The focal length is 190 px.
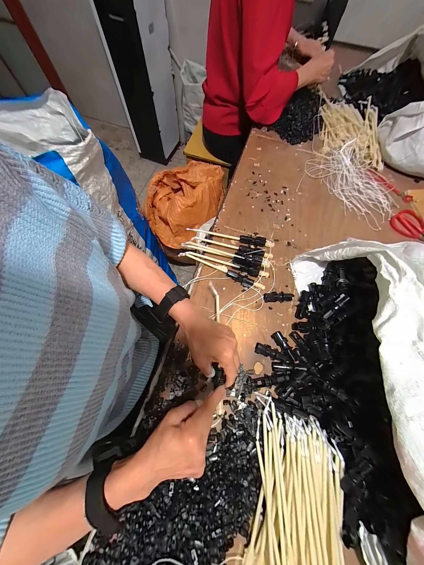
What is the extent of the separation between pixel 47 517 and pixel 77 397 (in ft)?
0.54

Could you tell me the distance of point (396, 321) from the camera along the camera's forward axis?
0.27 metres

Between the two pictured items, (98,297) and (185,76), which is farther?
(185,76)

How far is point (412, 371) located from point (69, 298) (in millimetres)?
403

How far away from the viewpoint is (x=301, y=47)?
0.65 meters

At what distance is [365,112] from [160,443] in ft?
3.47

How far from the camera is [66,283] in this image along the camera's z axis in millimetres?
179

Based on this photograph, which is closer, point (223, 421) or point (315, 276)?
point (223, 421)

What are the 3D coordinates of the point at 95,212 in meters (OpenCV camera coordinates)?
(-0.165, -0.100, 0.267)

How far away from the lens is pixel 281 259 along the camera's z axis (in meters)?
0.49

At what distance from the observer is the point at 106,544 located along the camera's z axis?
0.28m

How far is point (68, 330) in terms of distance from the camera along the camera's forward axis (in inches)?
6.80

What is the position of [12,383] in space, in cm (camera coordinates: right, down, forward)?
(-14.8, 7.5, 14.1)

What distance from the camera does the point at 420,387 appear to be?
8.92 inches

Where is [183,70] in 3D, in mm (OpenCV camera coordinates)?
(-155, -1167, 1038)

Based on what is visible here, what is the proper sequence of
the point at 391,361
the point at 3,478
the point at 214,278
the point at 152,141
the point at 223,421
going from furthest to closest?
the point at 152,141, the point at 214,278, the point at 223,421, the point at 391,361, the point at 3,478

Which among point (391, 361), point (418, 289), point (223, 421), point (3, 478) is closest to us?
point (3, 478)

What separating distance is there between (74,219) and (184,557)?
49.4 centimetres

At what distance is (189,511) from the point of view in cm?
29.5

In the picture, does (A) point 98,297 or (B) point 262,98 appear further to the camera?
(B) point 262,98

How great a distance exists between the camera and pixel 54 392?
16.8 centimetres

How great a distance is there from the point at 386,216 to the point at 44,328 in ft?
2.57

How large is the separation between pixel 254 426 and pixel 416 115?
0.90m
